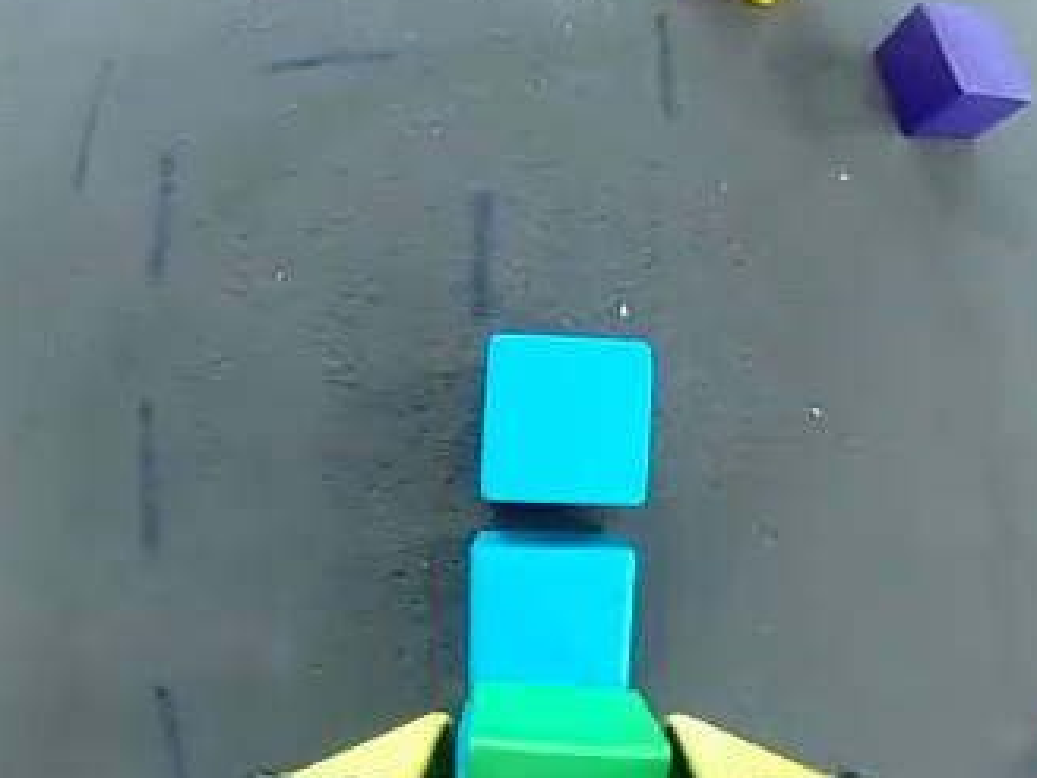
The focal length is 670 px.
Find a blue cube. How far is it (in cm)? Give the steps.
Location: (564, 396)
Opposite edges: (563, 501), (570, 336)
Size in the image = √((570 - 563)² + (501 - 336)²) = 165 px
Physical size ≈ 3.0 cm
Distance from the camera = focal length · physical size / size in the image = 670 · 3.0 / 165 = 12.2 cm
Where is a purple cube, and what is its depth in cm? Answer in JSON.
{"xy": [956, 80], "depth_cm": 12.4}
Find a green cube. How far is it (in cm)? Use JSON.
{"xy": [564, 766], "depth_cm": 8.9}
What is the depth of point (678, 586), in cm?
15.1
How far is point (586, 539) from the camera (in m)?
0.12
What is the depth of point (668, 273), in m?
0.15
